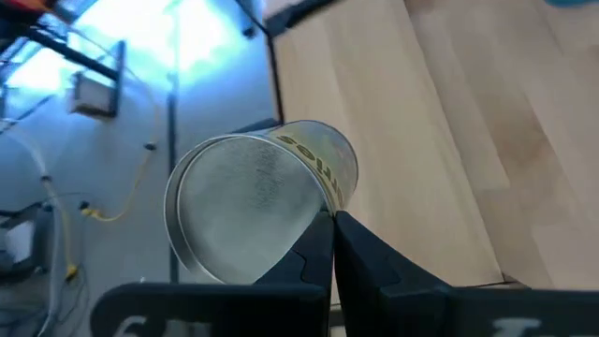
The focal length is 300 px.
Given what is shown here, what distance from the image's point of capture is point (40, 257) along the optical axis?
2.382 metres

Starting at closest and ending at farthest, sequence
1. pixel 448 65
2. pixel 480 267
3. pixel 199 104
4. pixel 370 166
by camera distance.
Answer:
pixel 480 267 → pixel 370 166 → pixel 448 65 → pixel 199 104

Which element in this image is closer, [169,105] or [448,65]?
[448,65]

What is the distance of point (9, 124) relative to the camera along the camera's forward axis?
11.109ft

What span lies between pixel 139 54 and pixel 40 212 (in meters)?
1.528

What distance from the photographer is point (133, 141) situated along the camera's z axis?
2230 millimetres

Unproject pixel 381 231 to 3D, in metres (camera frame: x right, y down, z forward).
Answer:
(0.087, 0.066, 0.333)

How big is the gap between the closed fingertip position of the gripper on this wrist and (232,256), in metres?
0.047

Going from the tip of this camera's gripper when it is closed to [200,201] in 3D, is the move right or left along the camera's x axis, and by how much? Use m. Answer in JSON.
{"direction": "left", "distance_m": 0.052}

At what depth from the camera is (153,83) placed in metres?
2.304

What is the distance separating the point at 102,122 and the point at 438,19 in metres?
2.793

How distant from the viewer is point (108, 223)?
2125 millimetres

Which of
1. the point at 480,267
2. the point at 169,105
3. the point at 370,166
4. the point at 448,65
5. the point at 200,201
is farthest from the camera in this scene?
the point at 169,105

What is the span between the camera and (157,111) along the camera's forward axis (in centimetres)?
218.7

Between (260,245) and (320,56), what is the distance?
0.367m

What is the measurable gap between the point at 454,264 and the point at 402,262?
0.266 m

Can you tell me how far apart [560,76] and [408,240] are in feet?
0.799

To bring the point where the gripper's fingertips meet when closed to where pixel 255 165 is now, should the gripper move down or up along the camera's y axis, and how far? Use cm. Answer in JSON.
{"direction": "up", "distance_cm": 2.2}

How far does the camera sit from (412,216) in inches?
12.67

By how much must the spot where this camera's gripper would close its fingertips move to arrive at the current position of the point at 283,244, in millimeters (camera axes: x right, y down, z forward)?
(-18, 11, 15)

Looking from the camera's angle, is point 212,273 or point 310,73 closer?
point 212,273

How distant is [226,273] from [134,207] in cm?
220.8

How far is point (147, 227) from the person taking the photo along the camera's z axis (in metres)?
1.917

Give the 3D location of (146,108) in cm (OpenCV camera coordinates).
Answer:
(-117.3, -47.8, 226.5)

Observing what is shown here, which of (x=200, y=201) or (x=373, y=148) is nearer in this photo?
(x=200, y=201)

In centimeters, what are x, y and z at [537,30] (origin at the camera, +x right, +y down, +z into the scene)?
(27.2, -16.3, 34.6)

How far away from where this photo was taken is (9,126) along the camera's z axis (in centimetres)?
336.0
